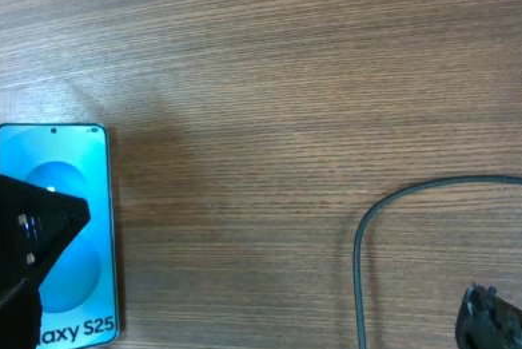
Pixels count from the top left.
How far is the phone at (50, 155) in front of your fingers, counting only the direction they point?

17.2 cm.

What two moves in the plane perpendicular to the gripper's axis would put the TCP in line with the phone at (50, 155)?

Left 12.6 cm, down 4.6 cm.

